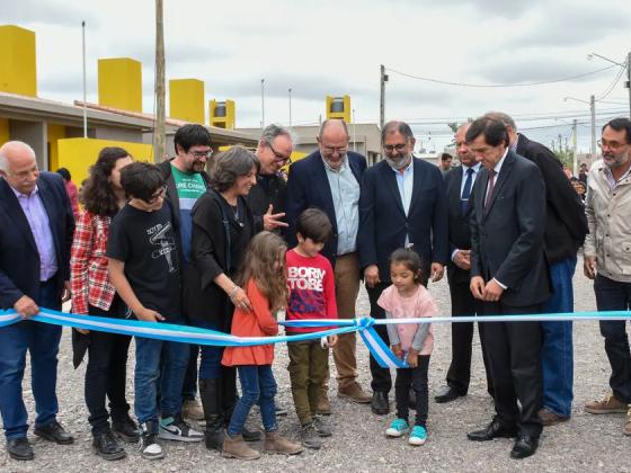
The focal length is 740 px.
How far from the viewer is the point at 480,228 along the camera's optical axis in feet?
16.0

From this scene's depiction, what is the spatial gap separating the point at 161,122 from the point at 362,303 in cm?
1193

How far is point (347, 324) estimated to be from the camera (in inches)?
199

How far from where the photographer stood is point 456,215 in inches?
231

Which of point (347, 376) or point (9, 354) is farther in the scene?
point (347, 376)

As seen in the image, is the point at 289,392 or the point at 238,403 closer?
the point at 238,403

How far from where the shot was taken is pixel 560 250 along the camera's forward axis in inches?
207

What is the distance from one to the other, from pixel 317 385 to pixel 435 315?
3.20 ft

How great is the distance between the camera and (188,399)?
5.73 metres

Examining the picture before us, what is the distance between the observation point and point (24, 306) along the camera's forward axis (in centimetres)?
470

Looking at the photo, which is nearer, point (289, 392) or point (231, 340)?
point (231, 340)

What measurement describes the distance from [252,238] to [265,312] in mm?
503

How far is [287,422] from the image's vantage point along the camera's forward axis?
214 inches

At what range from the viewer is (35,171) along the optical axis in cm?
491

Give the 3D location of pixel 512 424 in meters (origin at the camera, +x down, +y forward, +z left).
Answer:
(1.25, 4.86, -1.31)

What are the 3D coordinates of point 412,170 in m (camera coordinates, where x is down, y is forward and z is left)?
(-0.52, 5.80, -0.77)

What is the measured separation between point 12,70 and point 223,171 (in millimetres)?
23996

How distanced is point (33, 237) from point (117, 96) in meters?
29.9

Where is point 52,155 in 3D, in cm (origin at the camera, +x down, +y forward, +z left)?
(-258, 2420, 840)

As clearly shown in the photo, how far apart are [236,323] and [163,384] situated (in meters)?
0.74

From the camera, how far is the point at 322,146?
5690 millimetres
